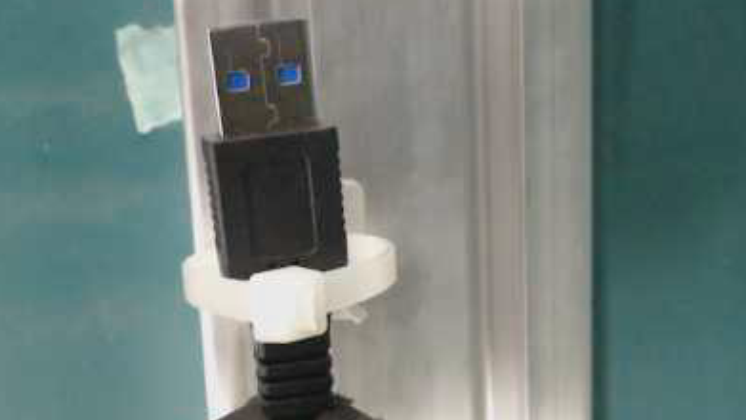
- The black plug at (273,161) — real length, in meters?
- The overall length of the black plug at (273,161) works out to 0.030 meters.
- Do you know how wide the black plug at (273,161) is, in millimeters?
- The black plug at (273,161) measures 16 millimeters across.
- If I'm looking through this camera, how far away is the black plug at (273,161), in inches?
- The black plug at (273,161) is at a depth of 6.0 inches.
